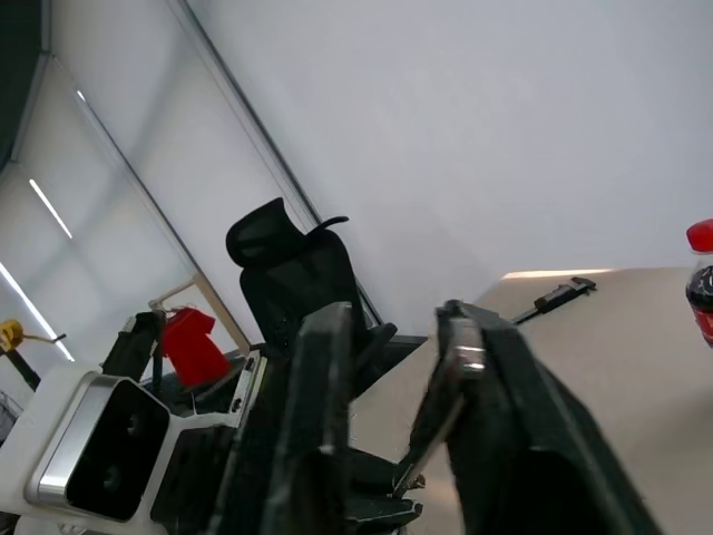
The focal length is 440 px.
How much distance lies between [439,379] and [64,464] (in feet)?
0.378

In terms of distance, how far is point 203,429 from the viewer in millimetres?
174

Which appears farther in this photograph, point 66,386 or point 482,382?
point 66,386

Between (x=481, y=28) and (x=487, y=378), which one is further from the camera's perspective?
(x=481, y=28)

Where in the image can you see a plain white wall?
[468, 123]

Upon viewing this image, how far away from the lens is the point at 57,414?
0.435 ft

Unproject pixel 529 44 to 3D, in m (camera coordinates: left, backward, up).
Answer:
(-0.326, -0.806, 0.409)

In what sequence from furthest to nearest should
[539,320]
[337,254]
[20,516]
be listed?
[337,254] > [539,320] > [20,516]

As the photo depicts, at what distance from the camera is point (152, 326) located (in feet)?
0.662

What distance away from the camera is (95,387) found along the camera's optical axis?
14.2 cm

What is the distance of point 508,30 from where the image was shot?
82.0 cm

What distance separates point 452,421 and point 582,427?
0.020 m

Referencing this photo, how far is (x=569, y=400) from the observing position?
0.226ft

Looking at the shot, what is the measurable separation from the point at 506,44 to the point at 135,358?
87.8 centimetres

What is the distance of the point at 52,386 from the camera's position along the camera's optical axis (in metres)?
0.140

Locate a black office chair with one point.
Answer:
(292,274)

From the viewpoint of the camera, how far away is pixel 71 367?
14.6 centimetres

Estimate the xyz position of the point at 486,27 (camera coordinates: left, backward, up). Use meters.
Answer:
(-0.257, -0.841, 0.459)
